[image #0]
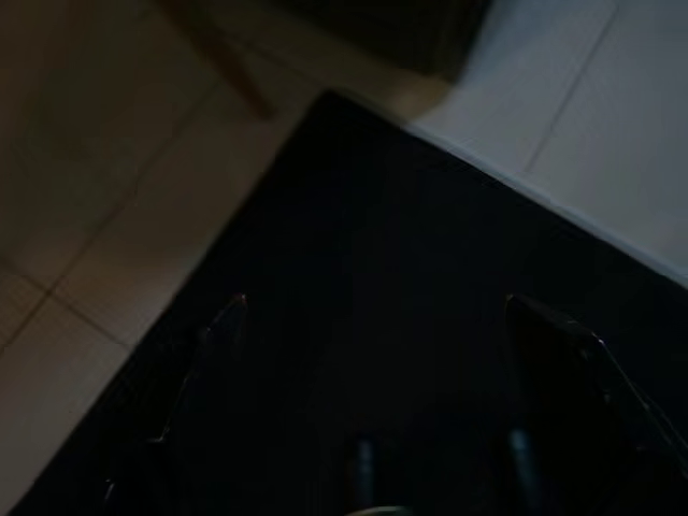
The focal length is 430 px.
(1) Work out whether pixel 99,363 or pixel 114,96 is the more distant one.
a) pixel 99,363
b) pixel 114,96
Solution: b)
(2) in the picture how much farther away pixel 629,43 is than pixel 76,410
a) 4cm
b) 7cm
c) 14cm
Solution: c)
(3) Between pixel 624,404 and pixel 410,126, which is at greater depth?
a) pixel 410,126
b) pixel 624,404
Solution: a)
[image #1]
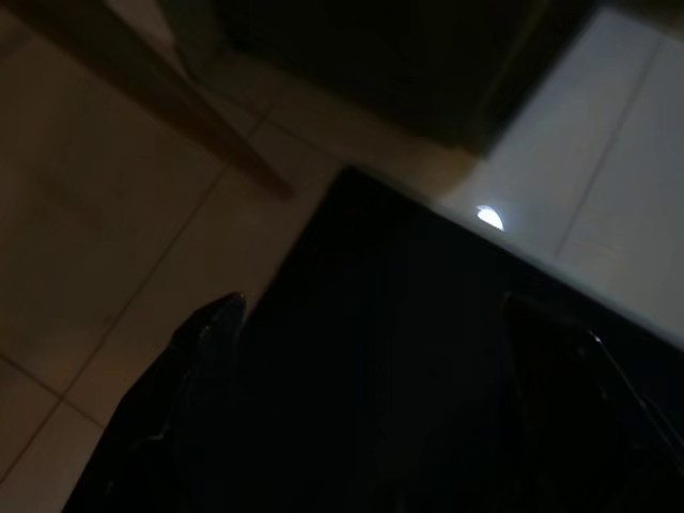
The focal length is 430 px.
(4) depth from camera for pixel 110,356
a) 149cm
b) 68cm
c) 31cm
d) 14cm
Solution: b)
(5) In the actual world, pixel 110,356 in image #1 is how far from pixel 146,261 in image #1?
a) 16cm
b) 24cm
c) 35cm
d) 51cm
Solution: a)
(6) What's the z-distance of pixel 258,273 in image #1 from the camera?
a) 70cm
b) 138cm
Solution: a)
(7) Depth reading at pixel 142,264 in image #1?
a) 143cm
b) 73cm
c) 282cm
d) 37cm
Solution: b)
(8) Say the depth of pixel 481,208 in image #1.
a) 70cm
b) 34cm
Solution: a)
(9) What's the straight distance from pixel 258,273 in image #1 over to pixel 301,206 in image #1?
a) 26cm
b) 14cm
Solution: b)
